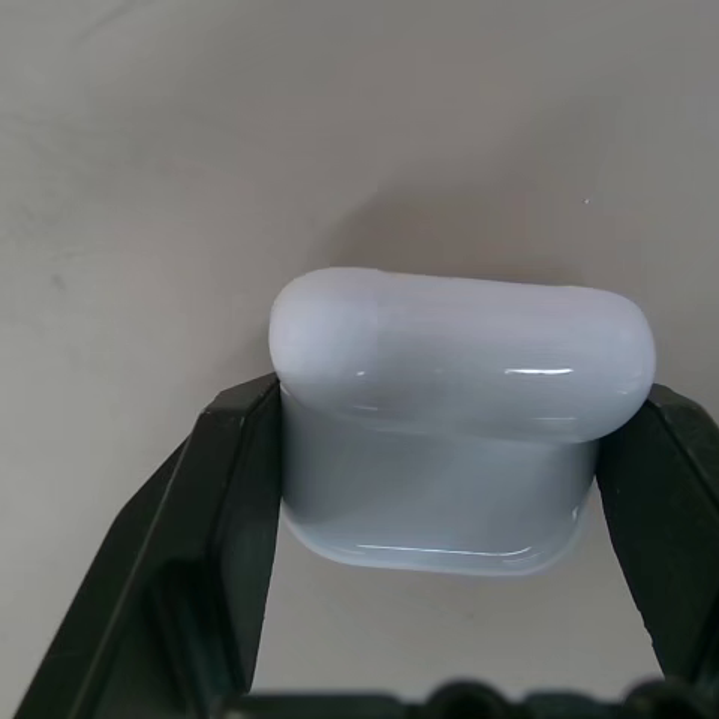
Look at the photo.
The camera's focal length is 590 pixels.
1. Would you mind estimating how wide the white case at <462, 420> is? Use centimeters.
4.6 cm
2. please estimate depth for the white case at <462, 420>
Use centimeters.
8.0 cm
